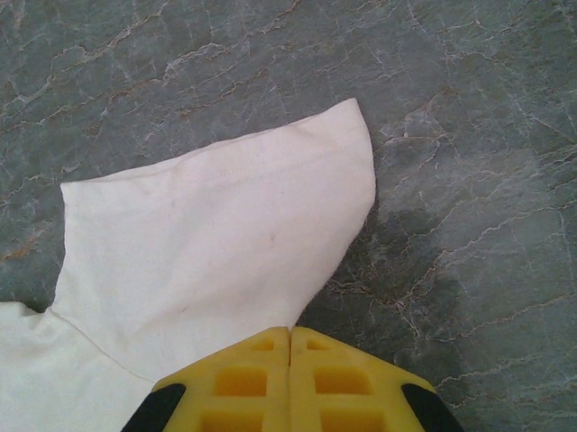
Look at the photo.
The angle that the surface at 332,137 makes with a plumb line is 83°.
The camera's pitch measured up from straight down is 18°.
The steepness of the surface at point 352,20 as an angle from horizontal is 0°.
